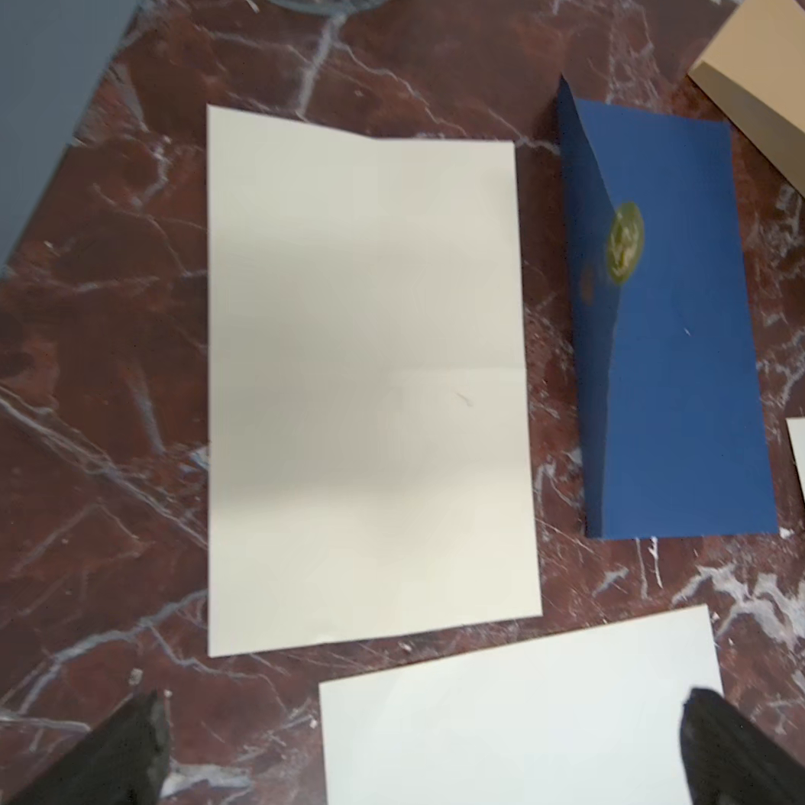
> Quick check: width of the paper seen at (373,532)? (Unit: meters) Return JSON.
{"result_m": 0.142}
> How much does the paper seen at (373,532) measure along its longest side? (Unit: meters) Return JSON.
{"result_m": 0.210}
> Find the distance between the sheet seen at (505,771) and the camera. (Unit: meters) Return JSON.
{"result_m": 0.217}
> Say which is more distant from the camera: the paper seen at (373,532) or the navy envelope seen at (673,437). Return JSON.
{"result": "navy envelope"}
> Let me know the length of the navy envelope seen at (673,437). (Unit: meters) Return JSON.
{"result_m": 0.219}
